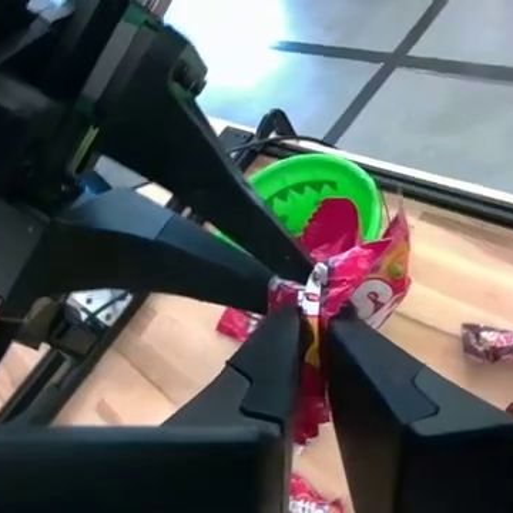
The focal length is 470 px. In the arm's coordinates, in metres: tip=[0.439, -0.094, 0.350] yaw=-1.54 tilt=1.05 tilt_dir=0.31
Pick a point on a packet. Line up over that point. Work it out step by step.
Packet: pixel (371, 278)
Spot straight below the gripper: (485, 512)
Gap right in the picture ~ 0.013 m (measured in the arm's xy plane; from this camera angle, the point appears left of the landing spot)
Gap up in the picture ~ 0.014 m
Picture right, in the arm's axes = (cos(yaw), sin(yaw)) = (cos(-1.54), sin(-1.54)) = (0.031, -1.000)
Picture up, in the arm's axes = (-sin(yaw), cos(yaw)) = (1.000, 0.031)
Move = gap right * picture right + gap up * picture up = 0.013 * (0.031, -1.000) + 0.014 * (1.000, 0.031) = (0.014, -0.013) m
Goal = tip + move = (0.439, -0.094) + (0.014, -0.013) = (0.453, -0.107) m
Distance to move = sqrt(0.014**2 + (-0.013)**2) = 0.019 m
Lined up to begin with (within 0.02 m)? 0.019 < 0.02, so yes
